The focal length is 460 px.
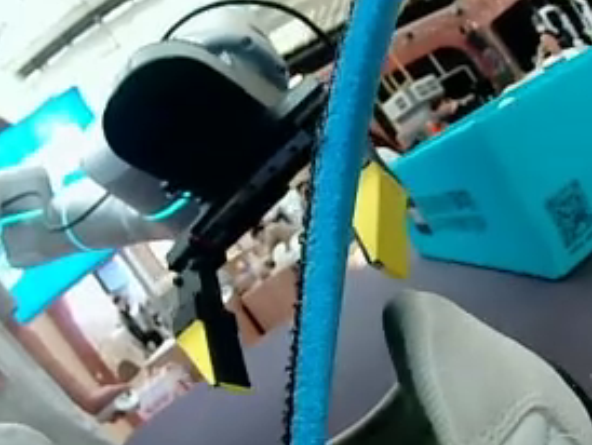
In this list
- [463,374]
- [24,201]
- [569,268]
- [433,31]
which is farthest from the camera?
[433,31]

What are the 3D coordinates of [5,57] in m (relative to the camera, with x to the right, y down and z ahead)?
(-3.574, -2.306, 4.644)

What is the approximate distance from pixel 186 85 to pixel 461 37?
6.87m

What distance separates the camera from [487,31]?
18.692 ft

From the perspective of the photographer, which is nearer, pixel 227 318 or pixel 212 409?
pixel 227 318

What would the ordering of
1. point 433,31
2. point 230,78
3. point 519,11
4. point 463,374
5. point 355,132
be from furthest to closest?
1. point 433,31
2. point 519,11
3. point 230,78
4. point 463,374
5. point 355,132

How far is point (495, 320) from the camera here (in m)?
0.33

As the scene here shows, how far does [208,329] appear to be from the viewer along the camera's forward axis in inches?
8.04

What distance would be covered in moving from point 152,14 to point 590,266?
634.6 centimetres

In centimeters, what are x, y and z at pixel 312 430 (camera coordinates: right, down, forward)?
(0.3, 3.4, 6.9)

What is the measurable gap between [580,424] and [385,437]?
0.06 meters

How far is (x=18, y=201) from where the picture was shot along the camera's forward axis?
0.60 metres

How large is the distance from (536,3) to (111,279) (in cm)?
588.4

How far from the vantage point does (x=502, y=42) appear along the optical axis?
557.5 centimetres

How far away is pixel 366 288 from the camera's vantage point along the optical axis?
27.41 inches

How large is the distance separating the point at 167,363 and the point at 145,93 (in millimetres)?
2434

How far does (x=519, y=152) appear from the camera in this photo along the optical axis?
31.2cm

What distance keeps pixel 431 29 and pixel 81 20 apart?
4.83 m

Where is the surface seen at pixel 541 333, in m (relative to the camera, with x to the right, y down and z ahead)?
(0.165, 0.068, 0.268)

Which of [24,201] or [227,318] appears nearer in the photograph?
[227,318]

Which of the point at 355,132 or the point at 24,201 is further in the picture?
the point at 24,201

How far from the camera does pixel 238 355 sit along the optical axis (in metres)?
0.20

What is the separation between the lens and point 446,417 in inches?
3.71
